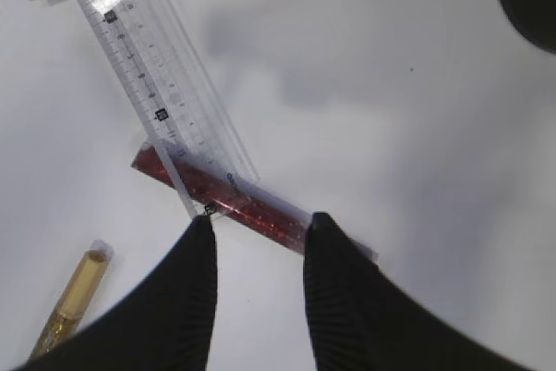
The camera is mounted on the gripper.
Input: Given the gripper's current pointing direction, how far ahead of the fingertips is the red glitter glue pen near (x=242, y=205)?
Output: Approximately 86 mm
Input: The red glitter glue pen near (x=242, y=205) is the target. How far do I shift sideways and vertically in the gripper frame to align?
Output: Left by 6 mm; down by 50 mm
